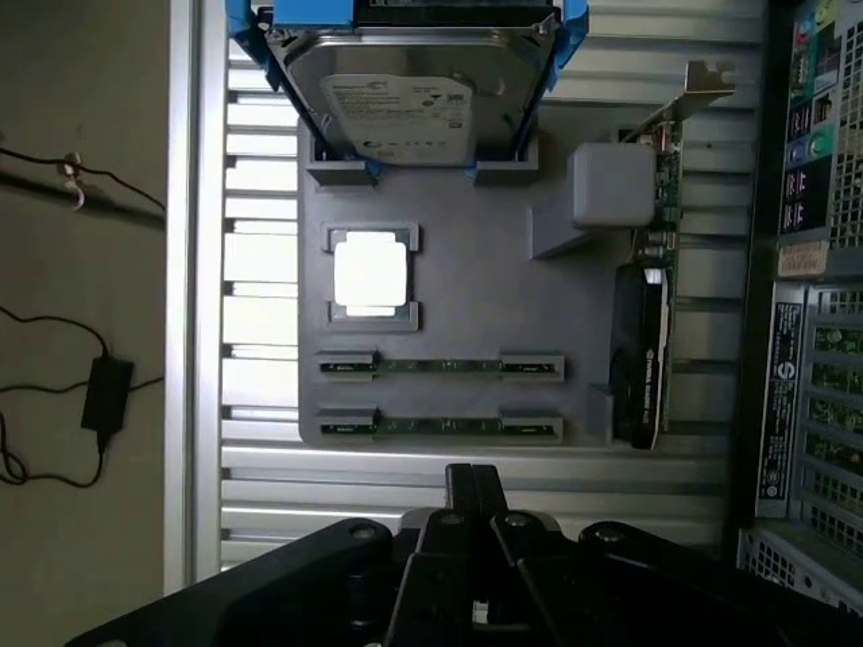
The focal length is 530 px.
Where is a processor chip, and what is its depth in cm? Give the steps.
Location: (371, 274)
Opposite edges: (371, 231), (371, 316)
Size in the image = 316 − 231 = 85 px
True size ≈ 5.0 cm
Depth = focal length × true size / size in the image = 530 × 5.0 / 85 = 31.2 cm
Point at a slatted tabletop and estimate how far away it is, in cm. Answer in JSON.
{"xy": [263, 472], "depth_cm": 34.3}
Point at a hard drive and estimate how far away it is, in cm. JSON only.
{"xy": [411, 95], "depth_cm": 21.7}
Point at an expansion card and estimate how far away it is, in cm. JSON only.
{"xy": [641, 339], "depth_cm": 25.5}
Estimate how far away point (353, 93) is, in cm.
21.7
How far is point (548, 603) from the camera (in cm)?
7.7
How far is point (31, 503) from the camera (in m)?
1.226
